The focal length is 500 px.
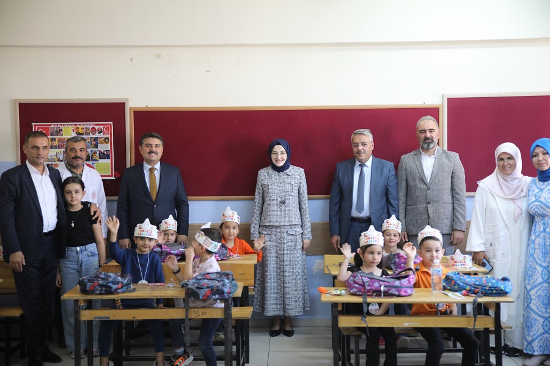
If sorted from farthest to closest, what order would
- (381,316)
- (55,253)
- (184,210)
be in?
(184,210)
(55,253)
(381,316)

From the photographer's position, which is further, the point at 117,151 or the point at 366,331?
the point at 117,151

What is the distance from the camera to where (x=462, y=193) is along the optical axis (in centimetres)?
471

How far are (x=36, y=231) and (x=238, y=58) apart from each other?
8.51 ft

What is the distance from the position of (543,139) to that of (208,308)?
299 centimetres

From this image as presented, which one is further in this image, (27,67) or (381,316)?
(27,67)

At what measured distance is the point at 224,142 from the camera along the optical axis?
525cm

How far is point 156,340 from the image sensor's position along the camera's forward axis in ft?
12.1

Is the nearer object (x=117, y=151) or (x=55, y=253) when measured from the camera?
(x=55, y=253)

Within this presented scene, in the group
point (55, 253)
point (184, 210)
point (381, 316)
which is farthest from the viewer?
point (184, 210)

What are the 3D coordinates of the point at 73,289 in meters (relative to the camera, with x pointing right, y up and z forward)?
(-1.42, -0.75, 3.49)

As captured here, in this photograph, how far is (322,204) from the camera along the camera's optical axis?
5270mm

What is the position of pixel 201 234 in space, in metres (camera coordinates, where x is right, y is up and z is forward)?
(-0.54, -0.38, 3.66)

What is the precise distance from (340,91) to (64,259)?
3117 millimetres

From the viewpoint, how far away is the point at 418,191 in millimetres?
4723

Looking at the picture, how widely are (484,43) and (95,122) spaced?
4154mm

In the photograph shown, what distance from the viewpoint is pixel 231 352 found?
133 inches

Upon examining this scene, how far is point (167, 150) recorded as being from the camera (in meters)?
5.24

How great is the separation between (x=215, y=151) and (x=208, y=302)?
2223 millimetres

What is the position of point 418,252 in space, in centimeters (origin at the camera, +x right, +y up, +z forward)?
(127, -61, 441)

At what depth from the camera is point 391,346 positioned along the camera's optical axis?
11.4 feet

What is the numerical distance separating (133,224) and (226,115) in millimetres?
1467

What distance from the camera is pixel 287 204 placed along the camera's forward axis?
4.90 m
